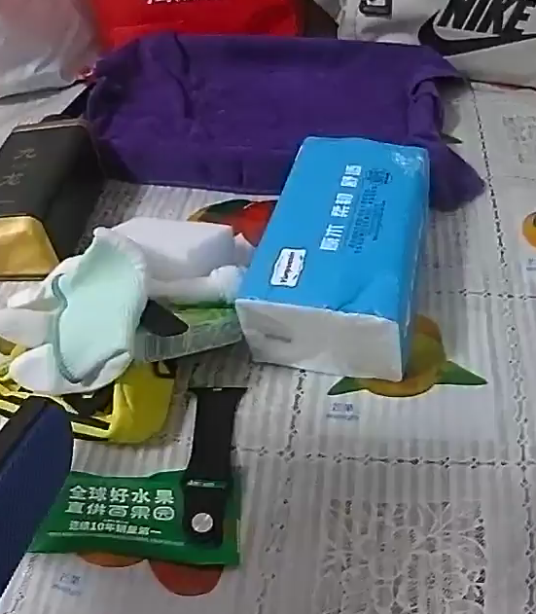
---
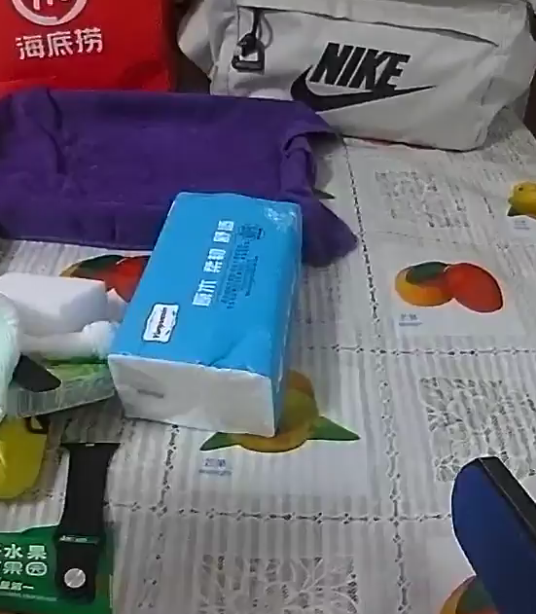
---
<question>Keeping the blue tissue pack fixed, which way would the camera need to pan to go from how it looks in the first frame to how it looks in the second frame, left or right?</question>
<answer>Right.</answer>
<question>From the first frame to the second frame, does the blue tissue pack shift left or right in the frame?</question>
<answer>Left.</answer>
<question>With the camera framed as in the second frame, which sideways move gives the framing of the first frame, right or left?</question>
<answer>Left.</answer>
